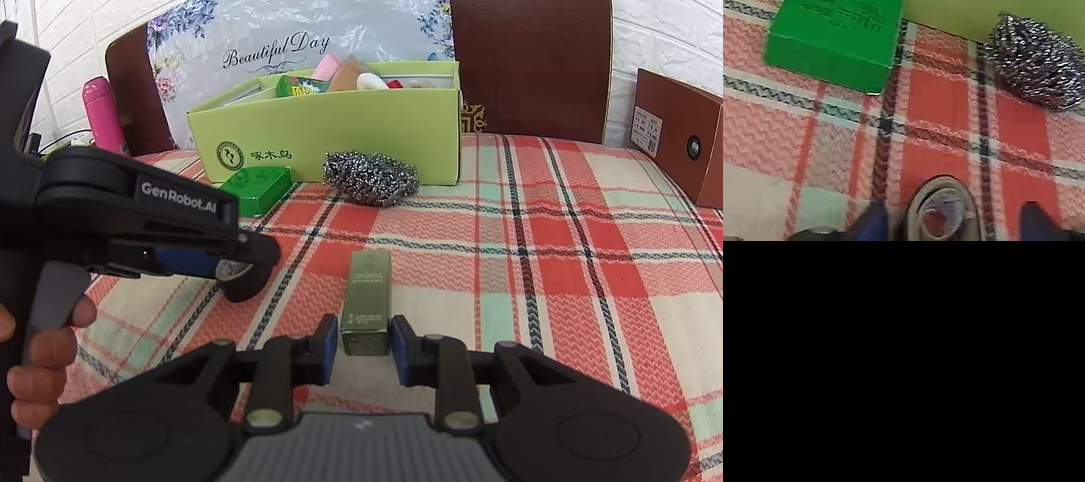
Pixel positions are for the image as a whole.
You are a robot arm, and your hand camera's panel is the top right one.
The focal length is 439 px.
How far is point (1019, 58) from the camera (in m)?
0.226
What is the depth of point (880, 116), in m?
0.202
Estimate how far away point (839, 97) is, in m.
0.199
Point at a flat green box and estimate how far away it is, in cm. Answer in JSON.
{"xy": [837, 30], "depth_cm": 19.8}
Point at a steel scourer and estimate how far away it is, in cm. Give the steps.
Location: (1039, 69)
Endpoints: (1022, 99), (1055, 31)
Size in pixels = √((1055 - 1022)² + (99 - 31)²) = 76 px
Actual size ≈ 4.2 cm
Distance = focal length × actual size / size in pixels = 439 × 4.2 / 76 = 24.3 cm
